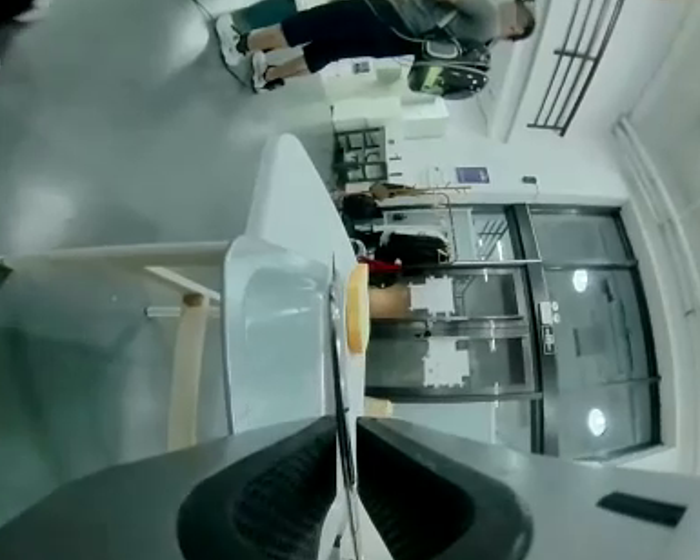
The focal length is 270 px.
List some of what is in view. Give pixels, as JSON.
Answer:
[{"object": "tray", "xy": [279, 326]}]

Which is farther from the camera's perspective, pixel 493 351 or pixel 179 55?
pixel 493 351

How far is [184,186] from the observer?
1.014m

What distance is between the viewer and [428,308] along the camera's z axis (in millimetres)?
3263

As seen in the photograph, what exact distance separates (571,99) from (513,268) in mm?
2691

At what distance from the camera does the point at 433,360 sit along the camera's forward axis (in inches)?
119.48

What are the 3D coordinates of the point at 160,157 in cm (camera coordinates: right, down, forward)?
(-72.0, -47.5, 87.9)

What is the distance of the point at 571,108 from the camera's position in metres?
3.010

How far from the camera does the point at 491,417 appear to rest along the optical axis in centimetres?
271.3

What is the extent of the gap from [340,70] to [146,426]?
5246mm

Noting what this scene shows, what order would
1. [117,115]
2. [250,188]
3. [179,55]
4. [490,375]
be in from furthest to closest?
1. [490,375]
2. [250,188]
3. [179,55]
4. [117,115]

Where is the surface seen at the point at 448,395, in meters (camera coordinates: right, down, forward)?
(1.111, 1.302, 2.863)

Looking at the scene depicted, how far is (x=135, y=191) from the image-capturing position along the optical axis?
77.5cm

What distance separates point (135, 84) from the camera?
720mm

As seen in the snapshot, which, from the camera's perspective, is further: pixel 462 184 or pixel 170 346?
pixel 462 184

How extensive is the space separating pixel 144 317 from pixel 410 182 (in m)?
3.465

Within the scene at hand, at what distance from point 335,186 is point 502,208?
7.883 ft

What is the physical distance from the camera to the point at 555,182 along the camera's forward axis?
3.243m
